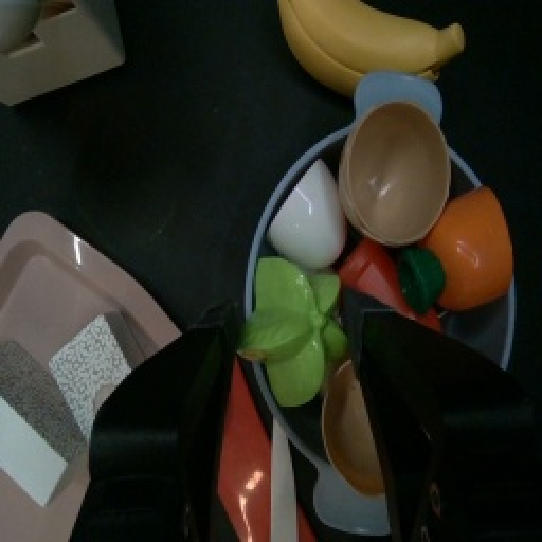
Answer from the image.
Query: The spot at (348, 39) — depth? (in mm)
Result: The camera is 158 mm from the spot at (348, 39).
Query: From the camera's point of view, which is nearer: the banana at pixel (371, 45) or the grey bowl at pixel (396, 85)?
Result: The grey bowl, by the look of it.
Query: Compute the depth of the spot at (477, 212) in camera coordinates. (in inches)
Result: 4.6 in, roughly.
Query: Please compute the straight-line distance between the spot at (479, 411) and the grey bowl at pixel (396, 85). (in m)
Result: The distance is about 0.102 m.
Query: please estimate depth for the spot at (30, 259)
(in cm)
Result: I'd estimate 19.6 cm.
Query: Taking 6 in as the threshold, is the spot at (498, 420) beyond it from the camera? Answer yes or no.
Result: no
